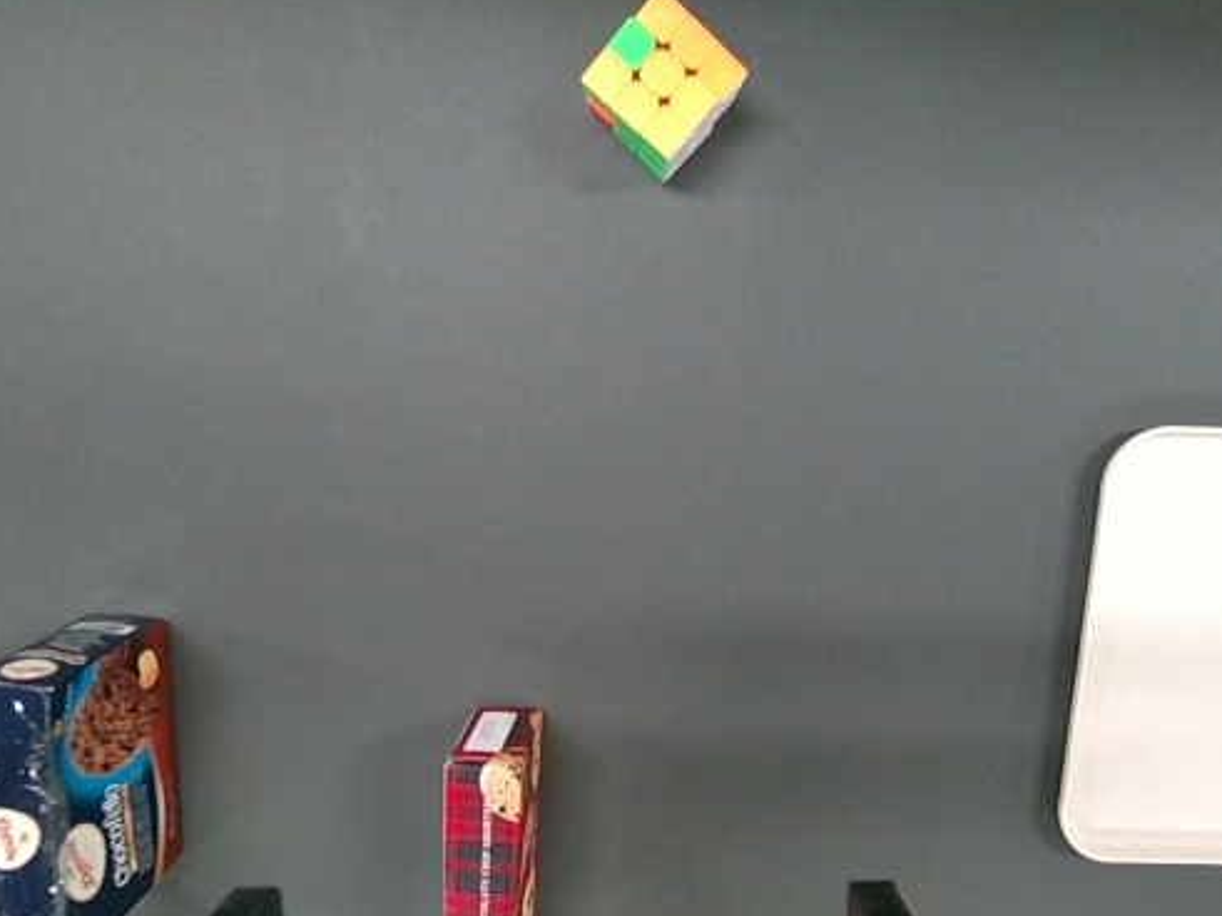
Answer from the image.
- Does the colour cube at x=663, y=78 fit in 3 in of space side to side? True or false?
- true
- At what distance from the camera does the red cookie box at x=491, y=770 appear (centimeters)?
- roughly 49.4 cm
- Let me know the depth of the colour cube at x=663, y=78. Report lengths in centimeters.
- roughly 45.7 cm
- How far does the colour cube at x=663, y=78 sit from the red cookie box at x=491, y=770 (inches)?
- roughly 13.7 in
